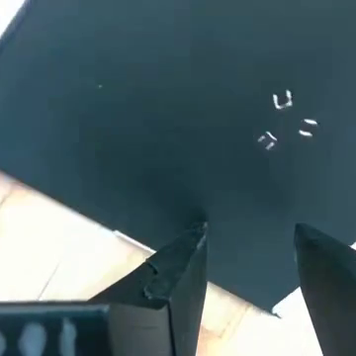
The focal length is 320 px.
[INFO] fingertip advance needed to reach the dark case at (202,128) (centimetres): 1.4
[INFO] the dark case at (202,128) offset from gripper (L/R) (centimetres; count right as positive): -1.8
